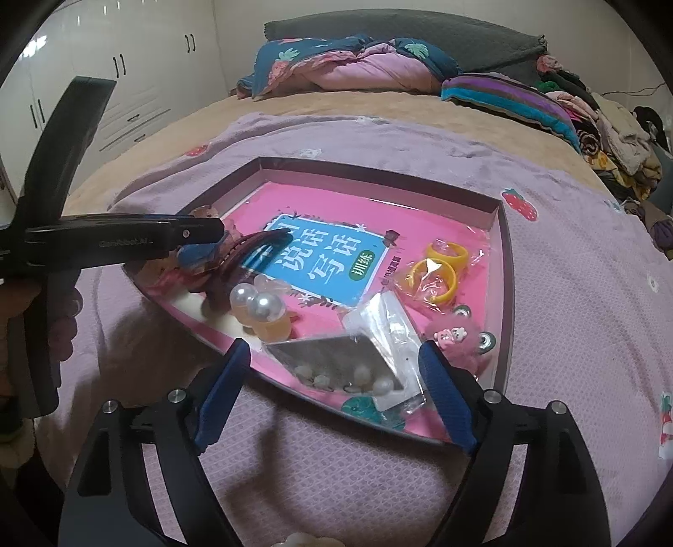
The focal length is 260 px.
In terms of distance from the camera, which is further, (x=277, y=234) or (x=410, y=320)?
(x=277, y=234)

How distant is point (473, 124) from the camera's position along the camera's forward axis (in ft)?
1.82

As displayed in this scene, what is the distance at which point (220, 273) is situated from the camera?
0.18 m

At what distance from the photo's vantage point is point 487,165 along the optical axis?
339 millimetres

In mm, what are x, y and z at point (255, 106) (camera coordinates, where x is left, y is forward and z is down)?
(338, 899, -733)

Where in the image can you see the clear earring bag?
[378,336]

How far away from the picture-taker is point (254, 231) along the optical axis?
0.26 m

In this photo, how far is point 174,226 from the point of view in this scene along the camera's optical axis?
0.13m

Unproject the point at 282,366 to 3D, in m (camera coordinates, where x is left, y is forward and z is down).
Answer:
(0.033, 0.156, 0.058)

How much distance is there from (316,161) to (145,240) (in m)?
0.23

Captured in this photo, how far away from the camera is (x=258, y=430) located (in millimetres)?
128

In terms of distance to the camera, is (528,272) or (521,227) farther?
(521,227)

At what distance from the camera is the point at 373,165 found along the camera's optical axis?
33.0cm

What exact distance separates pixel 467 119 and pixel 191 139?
2.767 feet

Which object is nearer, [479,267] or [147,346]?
[147,346]

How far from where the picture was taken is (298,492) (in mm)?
103

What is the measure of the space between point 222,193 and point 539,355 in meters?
0.35

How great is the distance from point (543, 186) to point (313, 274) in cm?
39.8
